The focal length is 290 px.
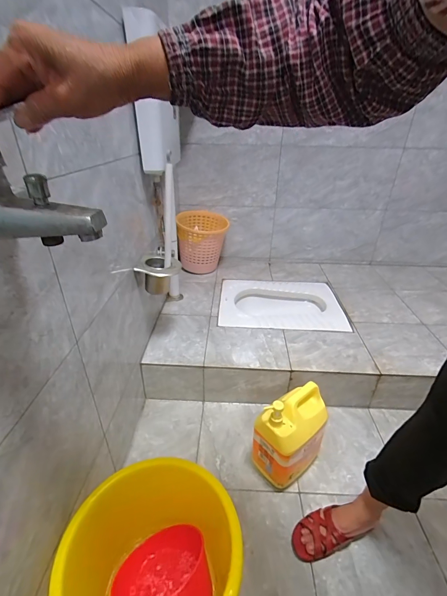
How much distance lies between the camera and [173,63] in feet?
0.812

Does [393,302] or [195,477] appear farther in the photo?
[393,302]

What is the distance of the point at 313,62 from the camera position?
10.40 inches

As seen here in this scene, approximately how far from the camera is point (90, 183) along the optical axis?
2.088 ft

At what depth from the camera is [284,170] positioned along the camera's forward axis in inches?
61.76

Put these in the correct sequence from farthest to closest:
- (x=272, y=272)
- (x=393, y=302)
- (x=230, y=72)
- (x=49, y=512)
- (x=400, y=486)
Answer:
1. (x=272, y=272)
2. (x=393, y=302)
3. (x=400, y=486)
4. (x=49, y=512)
5. (x=230, y=72)

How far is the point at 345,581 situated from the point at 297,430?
1.094 feet

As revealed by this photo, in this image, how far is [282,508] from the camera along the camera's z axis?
0.813 meters

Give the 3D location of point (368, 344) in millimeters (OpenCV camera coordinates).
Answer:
(567, 183, 1154)

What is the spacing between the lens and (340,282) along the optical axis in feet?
5.205

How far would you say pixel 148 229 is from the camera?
1.148 m

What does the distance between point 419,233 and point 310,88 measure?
1802 mm

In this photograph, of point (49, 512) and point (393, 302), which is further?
point (393, 302)

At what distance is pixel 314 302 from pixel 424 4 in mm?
1307

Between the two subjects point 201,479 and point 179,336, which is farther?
point 179,336

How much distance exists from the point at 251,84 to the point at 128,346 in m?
0.790

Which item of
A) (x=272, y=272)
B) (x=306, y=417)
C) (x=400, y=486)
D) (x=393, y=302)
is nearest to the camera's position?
(x=400, y=486)

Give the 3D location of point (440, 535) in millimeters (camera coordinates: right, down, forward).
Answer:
(561, 613, 762)

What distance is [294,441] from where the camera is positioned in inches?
29.77

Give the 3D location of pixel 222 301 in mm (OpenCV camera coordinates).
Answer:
(-7, 19, 1406)

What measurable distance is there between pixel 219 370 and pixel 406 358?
2.270 ft

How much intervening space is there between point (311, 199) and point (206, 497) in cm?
151.0

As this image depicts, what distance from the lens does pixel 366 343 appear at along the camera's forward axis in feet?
3.805
